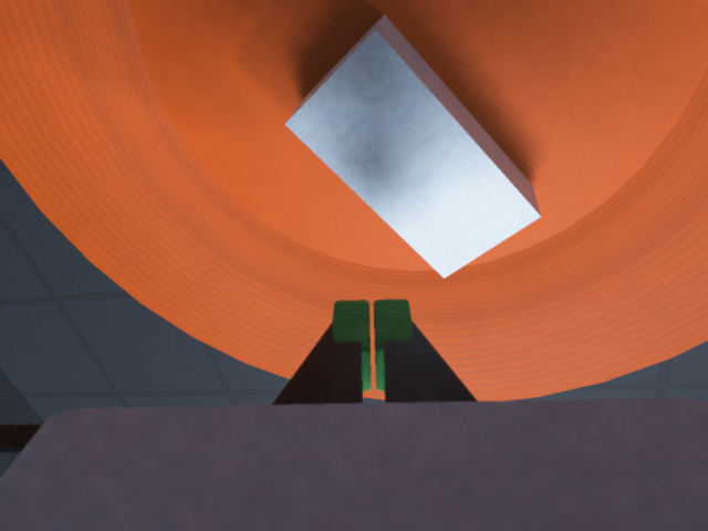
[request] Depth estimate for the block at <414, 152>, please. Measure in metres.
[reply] 0.132
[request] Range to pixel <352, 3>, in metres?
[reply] 0.130
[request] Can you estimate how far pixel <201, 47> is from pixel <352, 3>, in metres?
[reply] 0.044
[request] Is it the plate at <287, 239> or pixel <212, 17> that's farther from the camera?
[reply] plate at <287, 239>
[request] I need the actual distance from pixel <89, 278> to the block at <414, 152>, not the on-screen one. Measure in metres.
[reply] 0.147
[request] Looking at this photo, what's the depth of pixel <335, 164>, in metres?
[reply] 0.138
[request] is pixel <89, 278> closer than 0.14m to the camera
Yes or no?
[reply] No
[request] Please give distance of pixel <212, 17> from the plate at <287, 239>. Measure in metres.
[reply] 0.070
